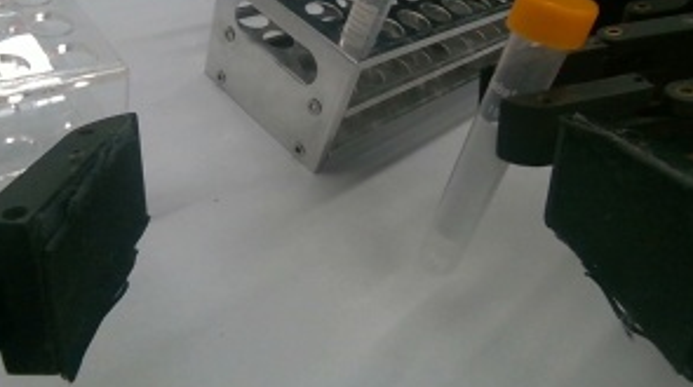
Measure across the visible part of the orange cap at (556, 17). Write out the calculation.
Real size ≈ 2.0 cm
Opposite edges: (515, 3), (591, 29)
Apparent size = sqrt((591 - 515)^2 + (29 - 3)^2) = 80 px
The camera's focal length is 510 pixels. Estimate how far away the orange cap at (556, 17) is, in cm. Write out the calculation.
Depth = focal length * real size / apparent size = 510 * 2.0 / 80 = 12.8 cm
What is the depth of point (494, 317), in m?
0.233
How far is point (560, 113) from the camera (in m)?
0.141
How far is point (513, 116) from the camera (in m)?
0.146
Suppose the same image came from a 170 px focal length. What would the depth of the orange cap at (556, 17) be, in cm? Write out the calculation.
Depth = focal length * real size / apparent size = 170 * 2.0 / 80 = 4.2 cm
